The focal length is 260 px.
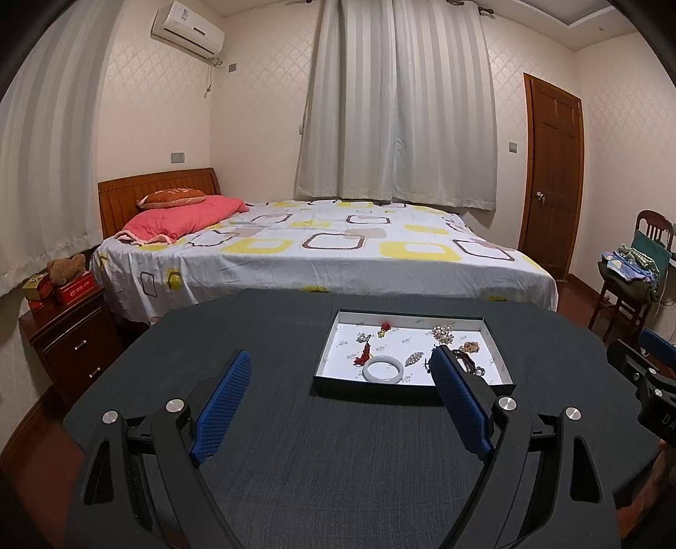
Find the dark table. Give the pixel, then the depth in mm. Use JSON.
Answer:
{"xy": [338, 473], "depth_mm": 248}

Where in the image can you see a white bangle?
(382,370)

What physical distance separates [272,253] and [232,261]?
5.60 inches

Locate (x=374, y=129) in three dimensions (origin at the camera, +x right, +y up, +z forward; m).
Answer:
(0.261, 1.185, 1.749)

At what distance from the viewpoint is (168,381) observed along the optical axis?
0.36 m

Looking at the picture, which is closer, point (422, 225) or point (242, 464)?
point (242, 464)

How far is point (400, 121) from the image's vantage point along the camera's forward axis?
171.3 cm

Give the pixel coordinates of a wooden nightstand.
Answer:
(67, 338)

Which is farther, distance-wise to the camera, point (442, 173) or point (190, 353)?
point (442, 173)

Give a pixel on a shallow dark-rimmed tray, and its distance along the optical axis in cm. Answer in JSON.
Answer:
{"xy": [405, 390], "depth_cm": 34.4}

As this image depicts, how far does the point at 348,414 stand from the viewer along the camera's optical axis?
1.107ft

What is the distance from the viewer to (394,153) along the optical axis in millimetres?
1818

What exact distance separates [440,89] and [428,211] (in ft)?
3.44

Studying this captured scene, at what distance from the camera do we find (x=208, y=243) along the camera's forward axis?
949mm

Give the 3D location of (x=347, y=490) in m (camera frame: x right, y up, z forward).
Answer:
(0.008, -0.239, 0.226)

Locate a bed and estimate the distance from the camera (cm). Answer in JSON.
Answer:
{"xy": [321, 254], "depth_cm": 80.6}

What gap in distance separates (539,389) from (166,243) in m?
1.34

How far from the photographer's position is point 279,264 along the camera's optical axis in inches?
30.83

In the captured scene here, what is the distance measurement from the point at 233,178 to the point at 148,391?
86.28 inches

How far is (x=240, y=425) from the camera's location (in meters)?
0.31

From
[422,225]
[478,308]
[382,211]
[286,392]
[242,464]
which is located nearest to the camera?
[242,464]

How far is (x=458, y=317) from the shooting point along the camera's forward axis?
1.682 ft

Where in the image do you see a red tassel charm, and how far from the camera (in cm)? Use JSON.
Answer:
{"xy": [364, 356], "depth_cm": 45.2}
